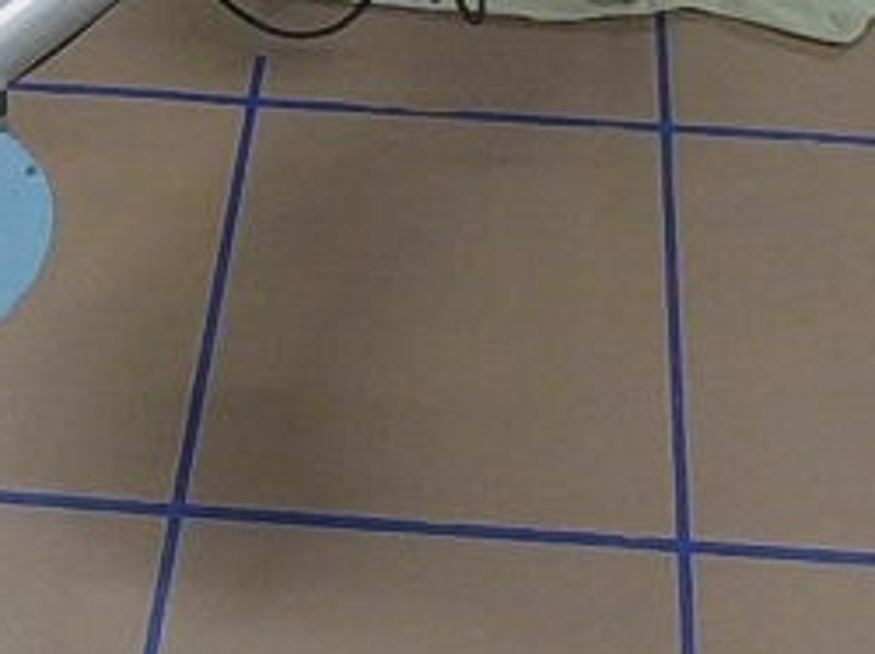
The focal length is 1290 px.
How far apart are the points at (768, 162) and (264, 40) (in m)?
0.51
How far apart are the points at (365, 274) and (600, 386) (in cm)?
22.6
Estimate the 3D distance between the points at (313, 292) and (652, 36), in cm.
43.9
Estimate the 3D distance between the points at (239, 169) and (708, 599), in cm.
55.5
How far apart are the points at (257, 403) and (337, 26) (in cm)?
41.2
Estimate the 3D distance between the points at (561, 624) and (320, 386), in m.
0.27
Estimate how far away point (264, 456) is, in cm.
104.7
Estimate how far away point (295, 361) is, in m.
1.10
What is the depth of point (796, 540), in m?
1.01
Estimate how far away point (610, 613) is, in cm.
97.7
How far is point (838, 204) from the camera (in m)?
1.19
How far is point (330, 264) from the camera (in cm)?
115.1
